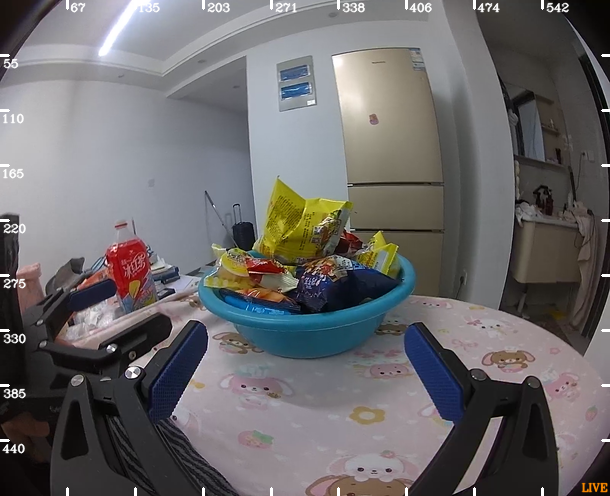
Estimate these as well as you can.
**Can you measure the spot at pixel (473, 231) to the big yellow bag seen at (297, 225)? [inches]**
53.3 inches

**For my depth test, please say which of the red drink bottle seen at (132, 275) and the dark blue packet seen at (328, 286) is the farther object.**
The red drink bottle

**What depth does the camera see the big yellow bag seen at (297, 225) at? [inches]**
11.5 inches

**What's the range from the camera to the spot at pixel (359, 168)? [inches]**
45.1 inches

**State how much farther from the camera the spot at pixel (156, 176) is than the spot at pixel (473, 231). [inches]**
39.6 inches

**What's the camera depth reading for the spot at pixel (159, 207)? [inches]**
88.9 inches

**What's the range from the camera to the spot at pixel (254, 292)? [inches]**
12.1 inches

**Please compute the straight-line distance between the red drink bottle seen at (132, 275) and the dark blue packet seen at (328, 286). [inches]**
15.2 inches

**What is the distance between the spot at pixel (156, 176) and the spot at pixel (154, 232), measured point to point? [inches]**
25.3 inches

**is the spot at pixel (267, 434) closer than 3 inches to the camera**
Nope

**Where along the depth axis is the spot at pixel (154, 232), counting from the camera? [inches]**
87.8 inches

